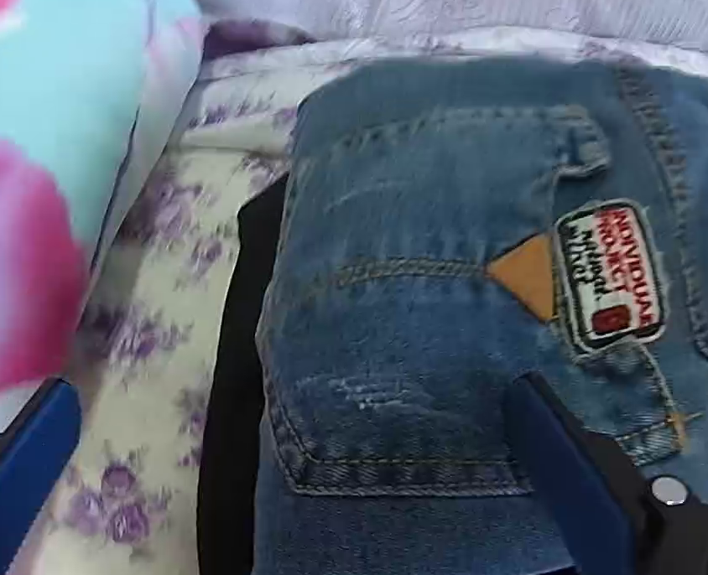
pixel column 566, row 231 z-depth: 125 mm.
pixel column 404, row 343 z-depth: 115 mm.
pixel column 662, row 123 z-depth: 133 mm.
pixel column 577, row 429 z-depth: 88 mm.
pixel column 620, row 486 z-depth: 72 mm.
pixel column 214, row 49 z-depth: 371 mm.
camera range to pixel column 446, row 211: 128 mm.
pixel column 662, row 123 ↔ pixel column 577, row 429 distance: 102 mm.
